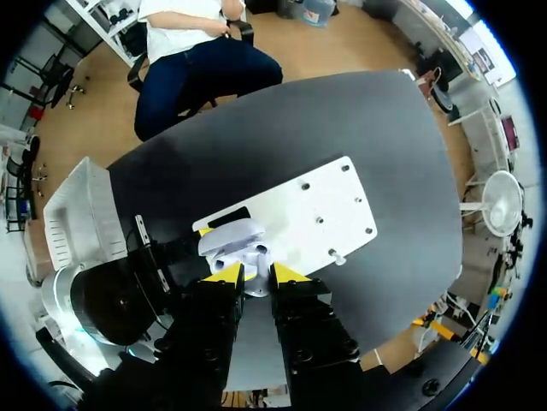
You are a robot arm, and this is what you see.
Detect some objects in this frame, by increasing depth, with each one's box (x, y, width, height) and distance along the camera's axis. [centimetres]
1. white rectangular board: [192, 157, 186, 119], 28.9 cm
2. black office chair: [127, 21, 127, 99], 62.6 cm

